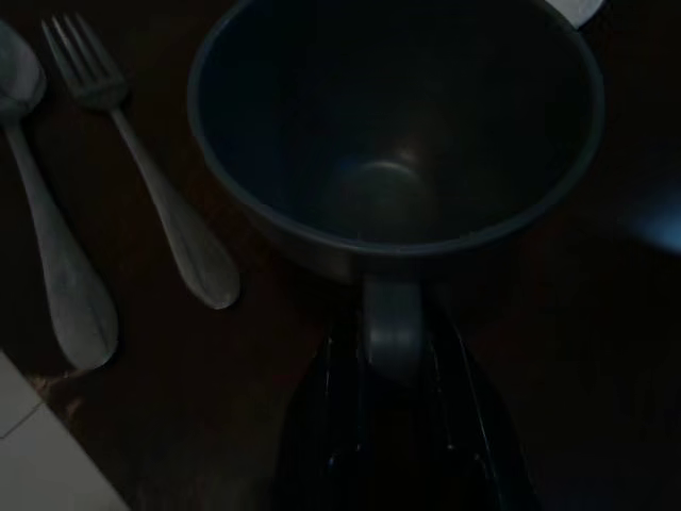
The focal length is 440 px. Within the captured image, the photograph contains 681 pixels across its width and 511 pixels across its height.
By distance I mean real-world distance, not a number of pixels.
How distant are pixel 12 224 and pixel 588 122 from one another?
211mm

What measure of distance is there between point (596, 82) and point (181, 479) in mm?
163

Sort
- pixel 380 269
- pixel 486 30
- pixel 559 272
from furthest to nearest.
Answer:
1. pixel 559 272
2. pixel 486 30
3. pixel 380 269

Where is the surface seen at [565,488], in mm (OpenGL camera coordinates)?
(72, -79, -148)

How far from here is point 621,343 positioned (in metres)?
0.17

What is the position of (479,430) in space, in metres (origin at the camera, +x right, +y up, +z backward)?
(0.020, -0.028, -0.070)

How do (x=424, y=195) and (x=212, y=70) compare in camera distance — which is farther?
(x=424, y=195)

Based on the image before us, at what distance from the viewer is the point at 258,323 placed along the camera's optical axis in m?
0.16

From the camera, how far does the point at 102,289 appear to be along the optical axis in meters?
0.17

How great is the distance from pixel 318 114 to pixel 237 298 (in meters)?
0.07

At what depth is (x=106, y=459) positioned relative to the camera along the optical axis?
147 mm

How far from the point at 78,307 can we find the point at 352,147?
0.12 meters

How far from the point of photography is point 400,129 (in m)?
0.16

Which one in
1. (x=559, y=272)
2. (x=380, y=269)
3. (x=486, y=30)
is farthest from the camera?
(x=559, y=272)

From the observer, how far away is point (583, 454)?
152mm

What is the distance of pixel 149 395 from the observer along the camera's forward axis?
153 mm

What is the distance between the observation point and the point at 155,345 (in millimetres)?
159

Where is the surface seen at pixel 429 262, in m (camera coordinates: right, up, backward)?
(0.014, -0.001, -0.080)

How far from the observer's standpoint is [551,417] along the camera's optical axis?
15.6cm

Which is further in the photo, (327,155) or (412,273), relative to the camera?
(327,155)

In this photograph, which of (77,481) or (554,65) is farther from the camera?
(77,481)

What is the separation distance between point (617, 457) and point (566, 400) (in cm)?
2.3
